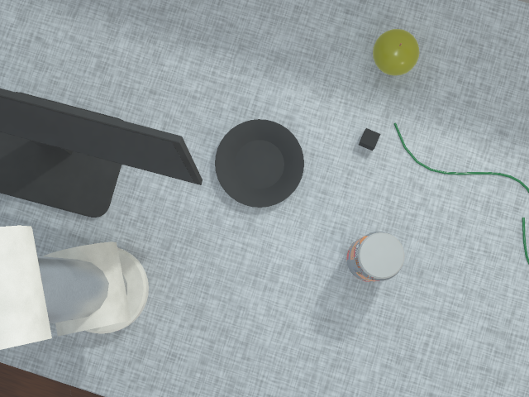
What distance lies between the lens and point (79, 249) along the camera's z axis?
1.070m

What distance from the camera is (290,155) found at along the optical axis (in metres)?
1.274

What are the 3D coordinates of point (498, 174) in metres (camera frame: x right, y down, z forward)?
(0.389, -0.039, 1.282)

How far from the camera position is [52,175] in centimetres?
126.6

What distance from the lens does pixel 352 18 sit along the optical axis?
1314 mm

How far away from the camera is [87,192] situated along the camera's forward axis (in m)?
1.263

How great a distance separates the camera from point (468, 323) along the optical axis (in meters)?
1.255

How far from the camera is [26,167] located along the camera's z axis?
126.7 centimetres

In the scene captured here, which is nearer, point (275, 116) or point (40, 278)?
point (40, 278)

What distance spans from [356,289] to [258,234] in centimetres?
18.4

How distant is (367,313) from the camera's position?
1.255 m

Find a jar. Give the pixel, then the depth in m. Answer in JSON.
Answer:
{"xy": [375, 257], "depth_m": 1.134}

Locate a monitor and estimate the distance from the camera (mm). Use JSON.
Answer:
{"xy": [73, 170], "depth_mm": 1267}

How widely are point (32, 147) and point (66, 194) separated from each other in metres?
0.097

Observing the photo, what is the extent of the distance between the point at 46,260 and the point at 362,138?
1.906 ft

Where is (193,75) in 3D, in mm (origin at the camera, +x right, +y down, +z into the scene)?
(-120, -206, 1299)

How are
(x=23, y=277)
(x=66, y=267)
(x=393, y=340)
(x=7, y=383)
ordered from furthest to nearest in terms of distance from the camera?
(x=7, y=383)
(x=393, y=340)
(x=66, y=267)
(x=23, y=277)

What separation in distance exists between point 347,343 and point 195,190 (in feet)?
1.154

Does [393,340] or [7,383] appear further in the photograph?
[7,383]
